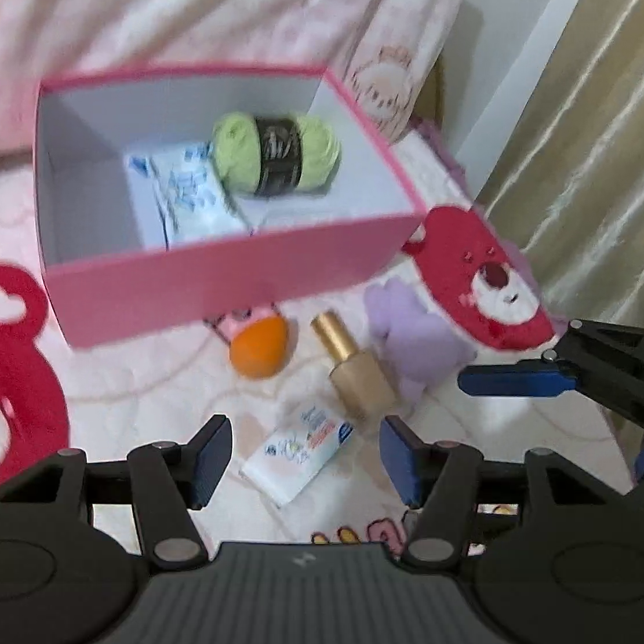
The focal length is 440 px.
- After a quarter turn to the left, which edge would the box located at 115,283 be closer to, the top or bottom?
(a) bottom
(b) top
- a
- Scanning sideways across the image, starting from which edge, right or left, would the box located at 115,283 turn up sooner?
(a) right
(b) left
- b
